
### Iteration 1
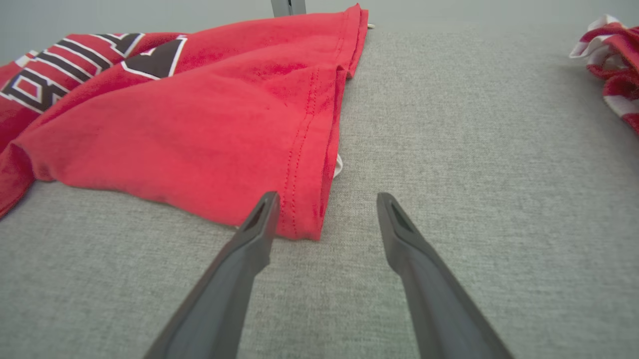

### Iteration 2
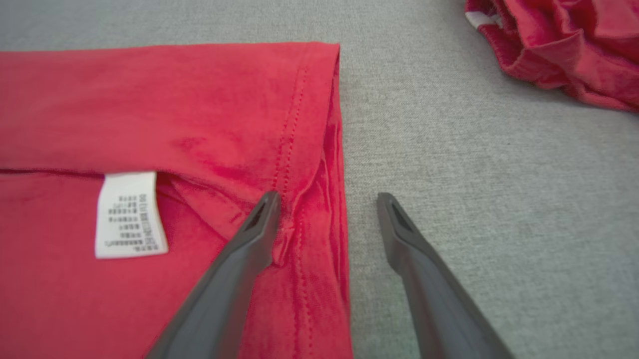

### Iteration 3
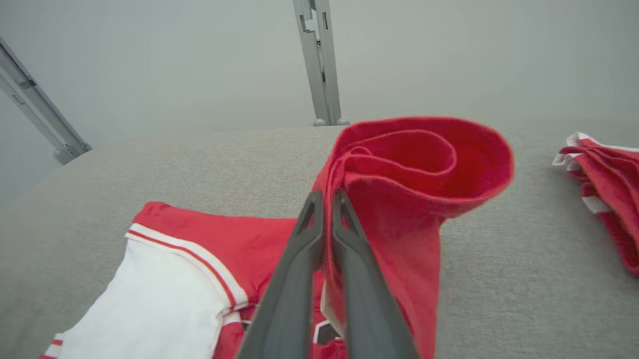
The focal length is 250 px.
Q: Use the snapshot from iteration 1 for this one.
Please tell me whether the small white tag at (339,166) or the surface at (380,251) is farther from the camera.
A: The small white tag at (339,166)

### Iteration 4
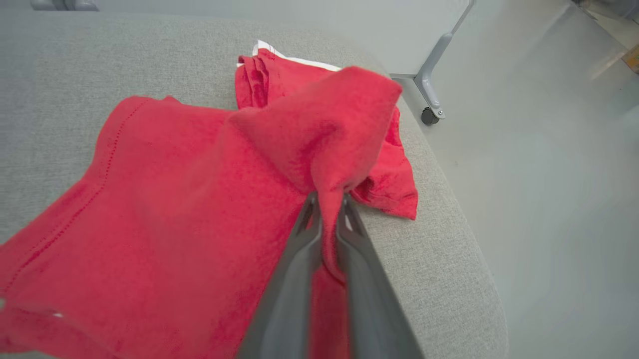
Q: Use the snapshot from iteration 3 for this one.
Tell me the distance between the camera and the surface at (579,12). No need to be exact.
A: 18 inches
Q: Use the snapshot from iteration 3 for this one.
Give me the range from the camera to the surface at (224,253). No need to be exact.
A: 9 inches
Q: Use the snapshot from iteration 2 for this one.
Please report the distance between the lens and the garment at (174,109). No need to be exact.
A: 5 inches
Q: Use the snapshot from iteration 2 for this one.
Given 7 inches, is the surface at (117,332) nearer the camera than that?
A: Yep
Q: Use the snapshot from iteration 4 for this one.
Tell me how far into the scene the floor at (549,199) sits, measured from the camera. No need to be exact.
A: 32 inches
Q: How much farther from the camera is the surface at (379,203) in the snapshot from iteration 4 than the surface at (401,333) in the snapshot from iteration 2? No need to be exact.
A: 5 inches
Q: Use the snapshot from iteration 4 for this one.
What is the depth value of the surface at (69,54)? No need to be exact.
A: 9 inches
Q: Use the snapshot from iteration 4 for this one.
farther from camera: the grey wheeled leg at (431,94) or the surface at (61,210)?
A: The grey wheeled leg at (431,94)
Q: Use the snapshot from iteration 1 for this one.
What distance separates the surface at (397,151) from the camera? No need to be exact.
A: 6 inches
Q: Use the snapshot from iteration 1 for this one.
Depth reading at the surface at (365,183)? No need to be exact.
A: 5 inches
